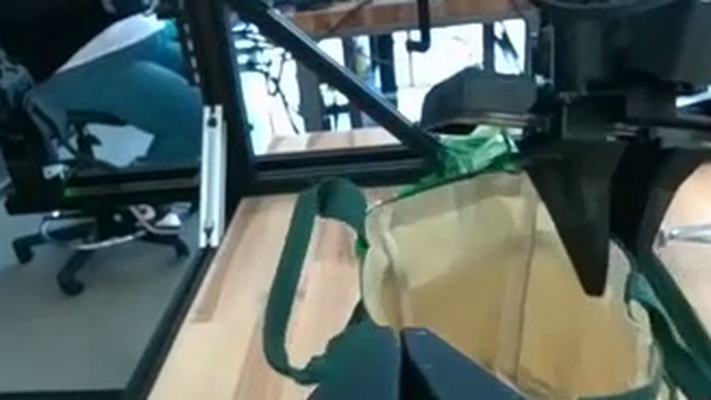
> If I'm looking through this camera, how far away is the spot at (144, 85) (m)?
Approx. 2.176 metres.
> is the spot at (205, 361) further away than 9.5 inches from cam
Yes.
